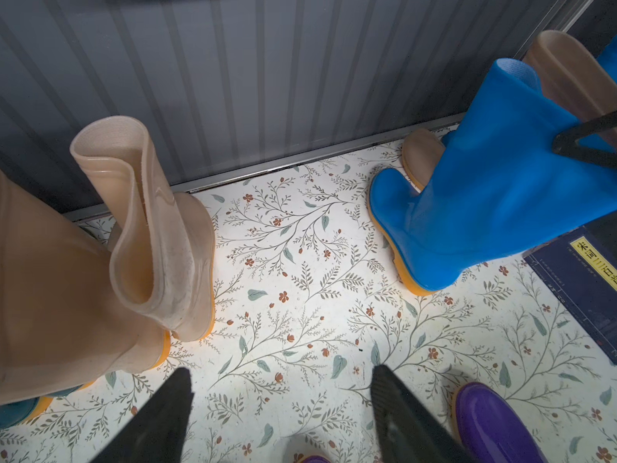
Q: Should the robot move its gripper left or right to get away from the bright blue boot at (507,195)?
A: left
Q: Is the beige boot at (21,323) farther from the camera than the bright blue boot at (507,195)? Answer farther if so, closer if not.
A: closer
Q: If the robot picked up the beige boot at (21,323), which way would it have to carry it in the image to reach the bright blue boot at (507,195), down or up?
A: up
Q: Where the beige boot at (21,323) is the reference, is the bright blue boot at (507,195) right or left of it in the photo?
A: right
